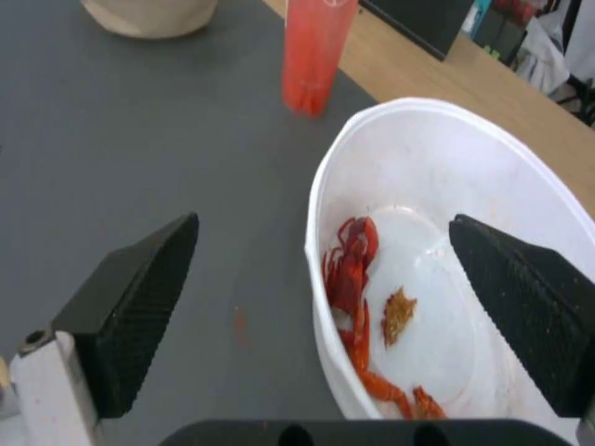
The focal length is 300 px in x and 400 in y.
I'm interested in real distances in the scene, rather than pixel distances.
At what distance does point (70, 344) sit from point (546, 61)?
6.465 feet

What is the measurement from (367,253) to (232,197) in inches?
5.15

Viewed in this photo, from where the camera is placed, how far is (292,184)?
308mm

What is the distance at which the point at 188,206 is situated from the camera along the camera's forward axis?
273mm

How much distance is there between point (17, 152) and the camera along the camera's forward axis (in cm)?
26.2

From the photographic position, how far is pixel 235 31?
39.6 centimetres

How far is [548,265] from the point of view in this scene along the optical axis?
0.085 metres

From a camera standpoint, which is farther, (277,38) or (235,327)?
(277,38)

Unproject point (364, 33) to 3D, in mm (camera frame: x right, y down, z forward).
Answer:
(99, -217, 458)

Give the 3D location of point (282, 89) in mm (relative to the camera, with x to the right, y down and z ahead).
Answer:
(-20, -119, 357)

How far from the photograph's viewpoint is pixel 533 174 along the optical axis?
25.2 centimetres

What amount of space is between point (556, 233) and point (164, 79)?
394 millimetres

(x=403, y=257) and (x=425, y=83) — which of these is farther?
(x=425, y=83)

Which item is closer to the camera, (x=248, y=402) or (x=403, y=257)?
(x=248, y=402)

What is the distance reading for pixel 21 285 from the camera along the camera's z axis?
0.715 ft

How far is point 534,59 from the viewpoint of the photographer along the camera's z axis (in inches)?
57.19

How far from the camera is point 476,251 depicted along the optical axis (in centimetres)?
10.5

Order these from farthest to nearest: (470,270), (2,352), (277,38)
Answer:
1. (277,38)
2. (2,352)
3. (470,270)

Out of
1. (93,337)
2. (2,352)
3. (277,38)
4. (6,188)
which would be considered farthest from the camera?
(277,38)

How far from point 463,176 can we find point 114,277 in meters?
0.290

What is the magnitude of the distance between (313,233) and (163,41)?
0.301 meters

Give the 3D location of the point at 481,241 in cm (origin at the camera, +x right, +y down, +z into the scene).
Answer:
(6.2, 0.5, 10.2)

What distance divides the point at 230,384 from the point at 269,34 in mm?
337
